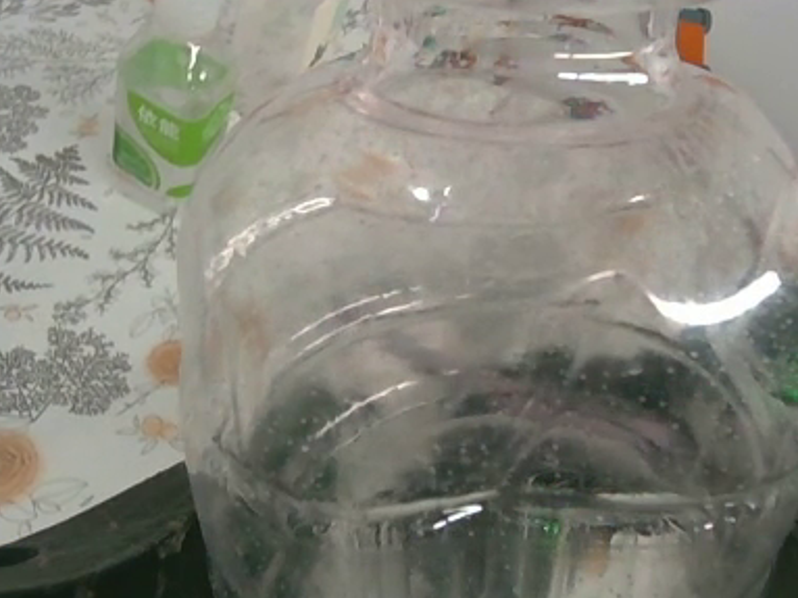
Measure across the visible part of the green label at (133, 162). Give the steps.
Physical size: about 3.5 cm
Edge pixels: (115, 143), (157, 186)
Apparent size = sqrt((157 - 115)^2 + (186 - 143)^2) = 60 px
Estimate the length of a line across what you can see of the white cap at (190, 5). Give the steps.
Physical size: about 3.3 cm
Edge pixels: (156, 2), (222, 8)
Apparent size = sqrt((222 - 156)^2 + (8 - 2)^2) = 66 px
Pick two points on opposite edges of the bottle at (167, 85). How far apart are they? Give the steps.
Physical size: about 6.2 cm
Edge pixels: (118, 82), (232, 91)
Apparent size = sqrt((232 - 118)^2 + (91 - 82)^2) = 114 px
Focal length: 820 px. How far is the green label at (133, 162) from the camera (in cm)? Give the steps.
Depth = focal length * physical size / apparent size = 820 * 3.5 / 60 = 47.8 cm
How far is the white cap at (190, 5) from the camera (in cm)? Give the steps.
Depth = focal length * physical size / apparent size = 820 * 3.3 / 66 = 41.0 cm
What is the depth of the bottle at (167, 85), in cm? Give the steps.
Depth = focal length * physical size / apparent size = 820 * 6.2 / 114 = 44.6 cm
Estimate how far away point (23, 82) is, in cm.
54.7
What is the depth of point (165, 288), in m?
0.507
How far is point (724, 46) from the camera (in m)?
0.798
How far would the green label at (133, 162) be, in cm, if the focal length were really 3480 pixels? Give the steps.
Depth = focal length * physical size / apparent size = 3480 * 3.5 / 60 = 203.0 cm
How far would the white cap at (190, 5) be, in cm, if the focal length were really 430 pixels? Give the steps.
Depth = focal length * physical size / apparent size = 430 * 3.3 / 66 = 21.5 cm
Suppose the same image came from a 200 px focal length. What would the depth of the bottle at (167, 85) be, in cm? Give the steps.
Depth = focal length * physical size / apparent size = 200 * 6.2 / 114 = 10.9 cm
